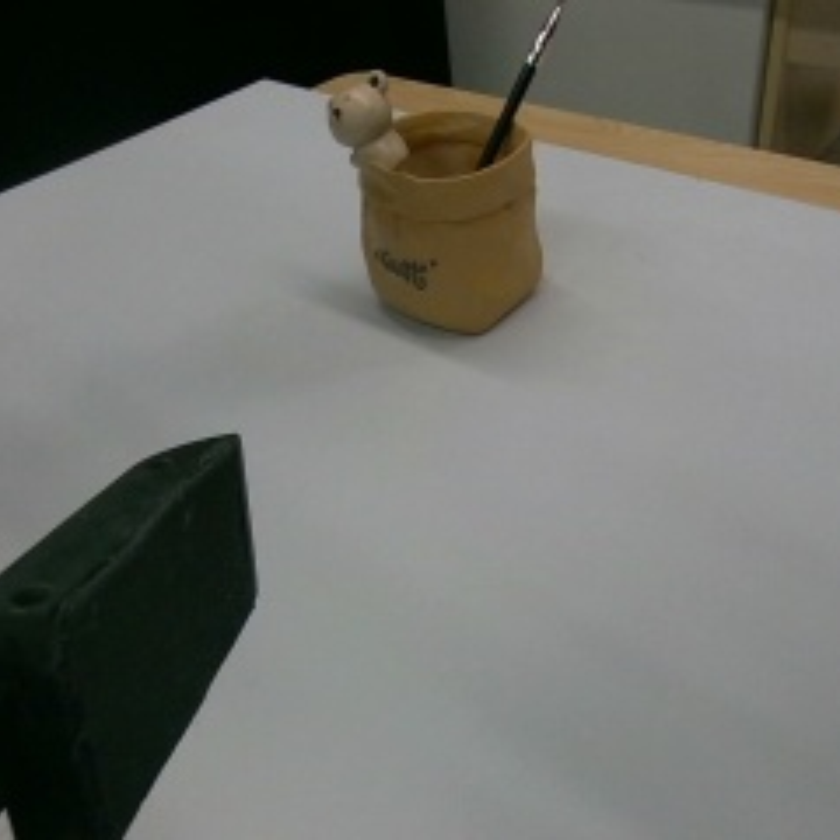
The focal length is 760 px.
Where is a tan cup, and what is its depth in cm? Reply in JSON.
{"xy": [449, 239], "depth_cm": 31.5}
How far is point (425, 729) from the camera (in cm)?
21.2
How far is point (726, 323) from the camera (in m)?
0.338
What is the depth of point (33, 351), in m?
0.368
